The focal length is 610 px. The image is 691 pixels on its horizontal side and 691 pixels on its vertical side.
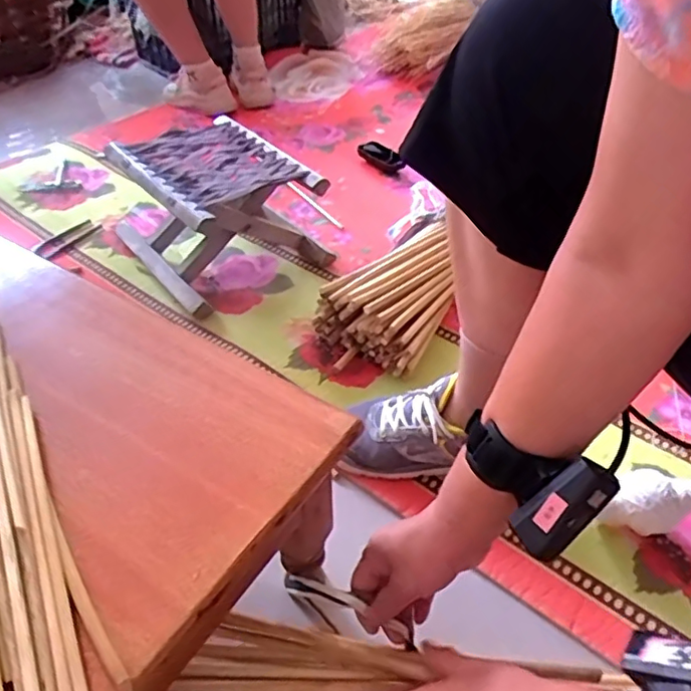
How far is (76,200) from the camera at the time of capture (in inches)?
42.86

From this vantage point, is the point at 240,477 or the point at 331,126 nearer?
the point at 240,477

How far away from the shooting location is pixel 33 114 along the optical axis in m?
1.515

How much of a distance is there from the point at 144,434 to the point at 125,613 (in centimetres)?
13.2

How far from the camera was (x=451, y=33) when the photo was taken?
1.554 m

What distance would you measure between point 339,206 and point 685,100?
0.851 m

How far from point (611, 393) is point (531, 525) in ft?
0.325

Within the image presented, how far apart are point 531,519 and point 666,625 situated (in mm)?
281

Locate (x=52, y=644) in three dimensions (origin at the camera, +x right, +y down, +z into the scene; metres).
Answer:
(-0.153, 0.156, 0.317)

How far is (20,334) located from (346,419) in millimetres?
289

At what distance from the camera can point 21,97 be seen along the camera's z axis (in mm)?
1457

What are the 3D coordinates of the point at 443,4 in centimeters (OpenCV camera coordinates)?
(26.1, -91.0, 161.5)

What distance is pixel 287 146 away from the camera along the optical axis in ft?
3.970

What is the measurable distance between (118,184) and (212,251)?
35.6 cm

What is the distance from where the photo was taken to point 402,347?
750mm

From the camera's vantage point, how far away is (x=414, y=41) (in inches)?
58.66

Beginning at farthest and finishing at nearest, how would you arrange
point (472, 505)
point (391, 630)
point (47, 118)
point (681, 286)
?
point (47, 118), point (391, 630), point (472, 505), point (681, 286)

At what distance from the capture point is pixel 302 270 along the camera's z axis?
937 mm

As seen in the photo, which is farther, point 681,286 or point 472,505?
point 472,505

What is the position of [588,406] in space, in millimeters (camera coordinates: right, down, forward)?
(153, 38, 382)

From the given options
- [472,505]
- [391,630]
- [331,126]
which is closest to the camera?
[472,505]

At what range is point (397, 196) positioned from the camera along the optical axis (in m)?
1.135

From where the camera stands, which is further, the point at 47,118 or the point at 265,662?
the point at 47,118
